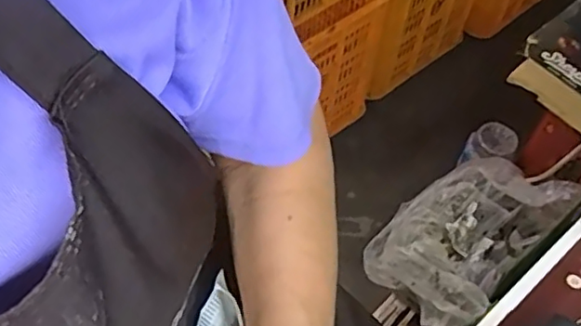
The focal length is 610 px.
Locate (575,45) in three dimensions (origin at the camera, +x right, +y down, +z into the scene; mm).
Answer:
(559, -229, 1205)

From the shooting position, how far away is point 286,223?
33.3 cm

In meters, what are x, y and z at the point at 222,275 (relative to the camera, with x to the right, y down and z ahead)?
(-0.043, 0.071, 0.382)

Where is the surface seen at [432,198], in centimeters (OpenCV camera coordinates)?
(28.9, 7.2, 124.3)

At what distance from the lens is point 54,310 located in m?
0.173

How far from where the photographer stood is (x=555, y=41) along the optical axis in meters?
1.226

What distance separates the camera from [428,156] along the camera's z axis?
1.902 metres

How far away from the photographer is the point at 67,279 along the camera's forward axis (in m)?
0.173

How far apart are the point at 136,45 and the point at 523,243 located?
1.208 metres

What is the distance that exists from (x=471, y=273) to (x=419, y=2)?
68.6 centimetres

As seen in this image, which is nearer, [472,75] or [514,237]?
[514,237]

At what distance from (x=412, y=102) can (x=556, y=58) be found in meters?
0.812

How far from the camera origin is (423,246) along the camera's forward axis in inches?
43.97

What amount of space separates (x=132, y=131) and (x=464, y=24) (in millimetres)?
1759

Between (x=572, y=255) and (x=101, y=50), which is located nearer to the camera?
(x=101, y=50)

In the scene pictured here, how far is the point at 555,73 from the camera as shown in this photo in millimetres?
1187

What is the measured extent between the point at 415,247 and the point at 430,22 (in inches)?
29.79

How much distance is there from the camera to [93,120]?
199 mm

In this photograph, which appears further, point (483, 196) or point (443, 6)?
point (443, 6)

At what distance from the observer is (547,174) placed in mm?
1211

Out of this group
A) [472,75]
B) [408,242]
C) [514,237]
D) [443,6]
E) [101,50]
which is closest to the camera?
[101,50]

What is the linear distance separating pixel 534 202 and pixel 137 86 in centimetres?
111.6

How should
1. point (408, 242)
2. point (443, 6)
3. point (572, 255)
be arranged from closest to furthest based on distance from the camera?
point (572, 255), point (408, 242), point (443, 6)
